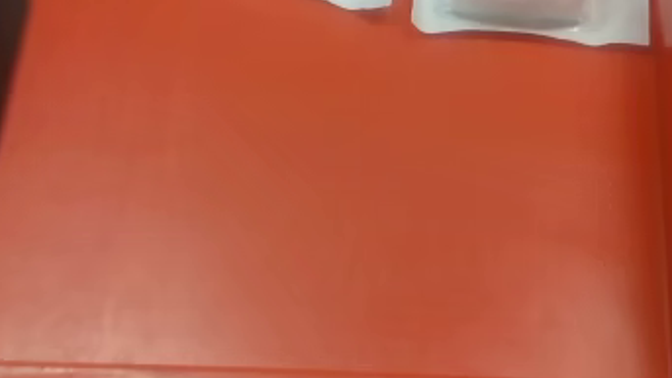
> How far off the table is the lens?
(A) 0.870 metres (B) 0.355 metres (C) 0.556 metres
B
